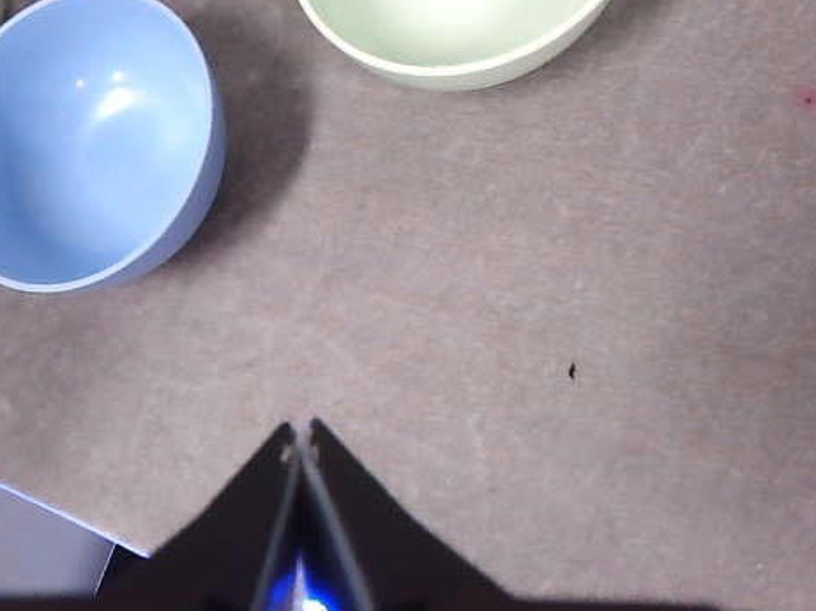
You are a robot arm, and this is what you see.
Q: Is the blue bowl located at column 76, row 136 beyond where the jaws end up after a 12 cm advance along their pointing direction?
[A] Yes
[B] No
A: A
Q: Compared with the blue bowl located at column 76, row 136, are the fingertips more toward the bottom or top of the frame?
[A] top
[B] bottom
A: B
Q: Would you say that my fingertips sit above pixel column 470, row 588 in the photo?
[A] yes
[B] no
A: A
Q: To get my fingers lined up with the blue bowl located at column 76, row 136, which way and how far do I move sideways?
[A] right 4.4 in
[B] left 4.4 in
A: B
